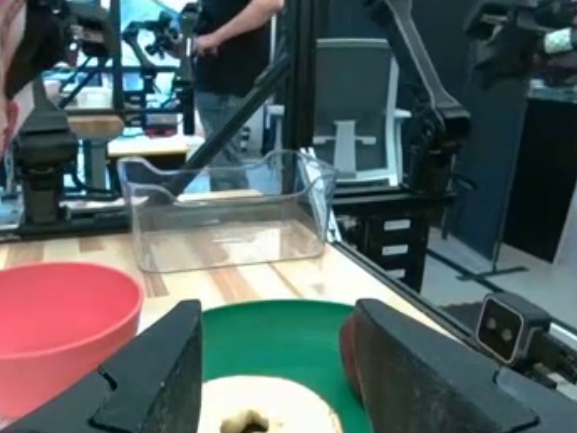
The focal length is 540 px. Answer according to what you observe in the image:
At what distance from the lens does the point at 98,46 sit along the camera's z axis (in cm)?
49.6

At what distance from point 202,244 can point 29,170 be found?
0.866 ft

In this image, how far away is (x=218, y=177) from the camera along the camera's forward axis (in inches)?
30.20

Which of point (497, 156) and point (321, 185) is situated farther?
point (497, 156)

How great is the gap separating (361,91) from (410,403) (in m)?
2.559

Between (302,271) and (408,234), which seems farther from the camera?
(408,234)

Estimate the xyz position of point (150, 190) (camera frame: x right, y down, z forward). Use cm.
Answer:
(-15.5, -2.9, 59.2)

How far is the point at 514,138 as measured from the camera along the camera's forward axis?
298.4 cm

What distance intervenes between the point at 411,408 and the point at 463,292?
2.916m

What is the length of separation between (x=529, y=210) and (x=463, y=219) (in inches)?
14.28

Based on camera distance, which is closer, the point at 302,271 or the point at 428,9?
the point at 302,271

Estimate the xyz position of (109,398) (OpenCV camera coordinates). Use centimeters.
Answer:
(-2.2, 2.2, 6.3)

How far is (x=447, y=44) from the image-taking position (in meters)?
2.863

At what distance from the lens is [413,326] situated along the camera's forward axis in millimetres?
92

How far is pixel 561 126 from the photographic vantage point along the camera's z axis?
309.5 centimetres

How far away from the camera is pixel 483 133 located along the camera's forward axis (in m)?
3.116

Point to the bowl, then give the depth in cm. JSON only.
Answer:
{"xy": [31, 331], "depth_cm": 41.3}

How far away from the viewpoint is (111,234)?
29.29 inches
